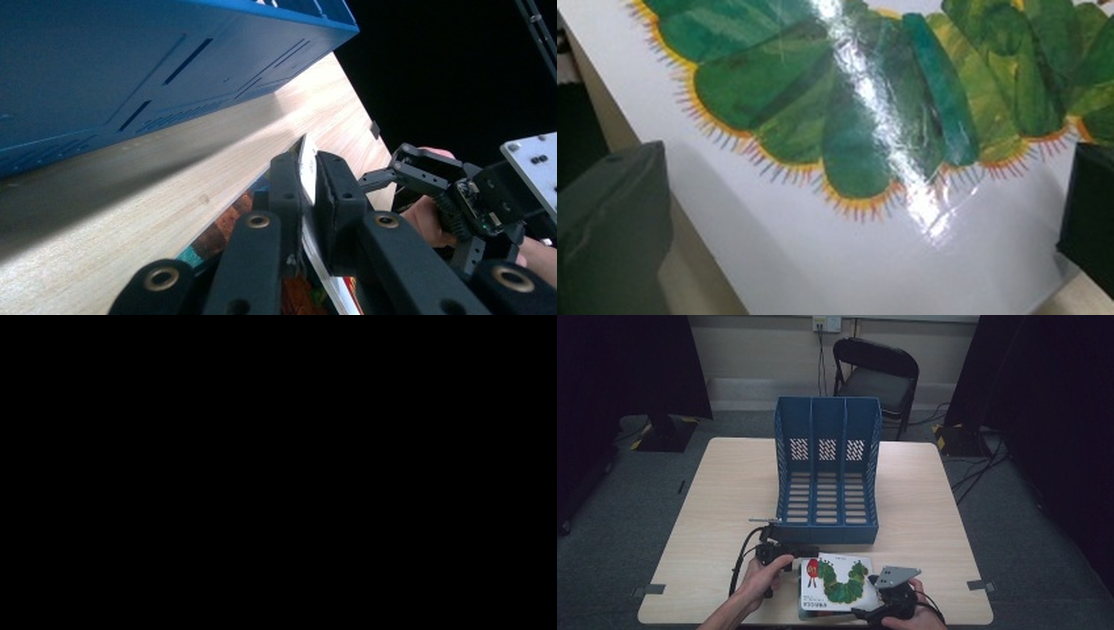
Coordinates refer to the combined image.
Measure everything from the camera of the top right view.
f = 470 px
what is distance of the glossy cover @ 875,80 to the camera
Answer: Estimated at 10.4 cm.
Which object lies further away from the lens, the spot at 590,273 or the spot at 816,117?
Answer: It would be the spot at 816,117.
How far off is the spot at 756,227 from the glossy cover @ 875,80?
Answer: Roughly 4.1 cm.
